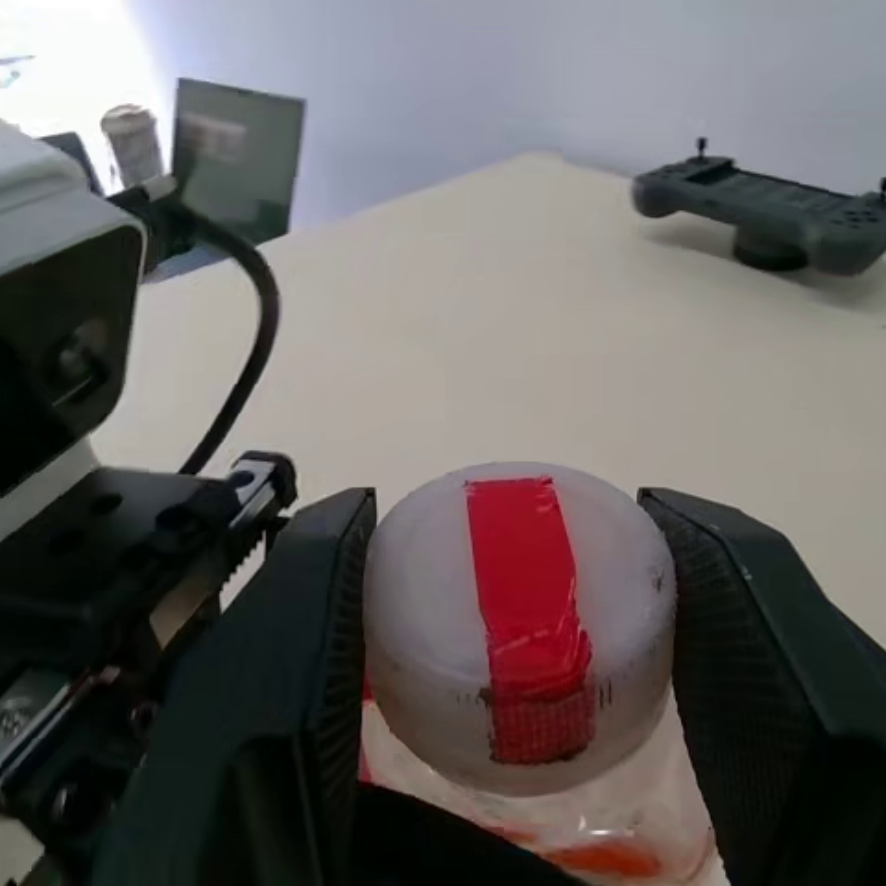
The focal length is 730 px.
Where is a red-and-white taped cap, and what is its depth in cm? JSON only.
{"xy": [519, 611], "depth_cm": 7.9}
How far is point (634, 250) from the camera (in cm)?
61.5
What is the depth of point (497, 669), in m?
0.074
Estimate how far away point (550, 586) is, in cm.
8.1
